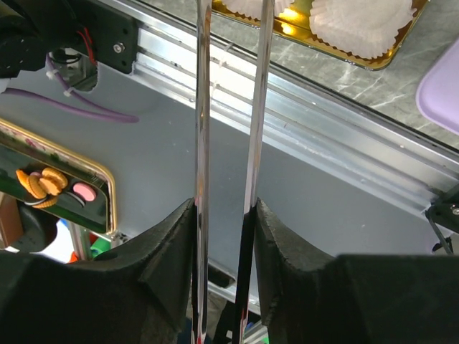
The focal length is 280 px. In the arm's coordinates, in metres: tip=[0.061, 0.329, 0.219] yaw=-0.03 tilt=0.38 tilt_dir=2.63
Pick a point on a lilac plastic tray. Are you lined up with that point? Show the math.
Lilac plastic tray: at (437, 96)
Going straight down, the gripper lands at: (297, 69)
Gap right in the image ~ 0.136 m
Gap up in the image ~ -0.010 m
Image right, in the arm's axes = (cos(yaw), sin(yaw)) = (cos(-0.03), sin(-0.03)) = (1.000, -0.030)
Image up, in the arm's axes = (-sin(yaw), cos(yaw)) = (0.030, 1.000)
Move = gap right * image right + gap up * image up = 0.136 * (1.000, -0.030) + (-0.010) * (0.030, 1.000) = (0.136, -0.014) m
New position = tip + move = (0.061, 0.329) + (0.136, -0.014) = (0.197, 0.315) m
Distance to move = sqrt(0.136**2 + (-0.014)**2) = 0.137 m
Lined up (within 0.02 m)? 0.137 >= 0.02, so no
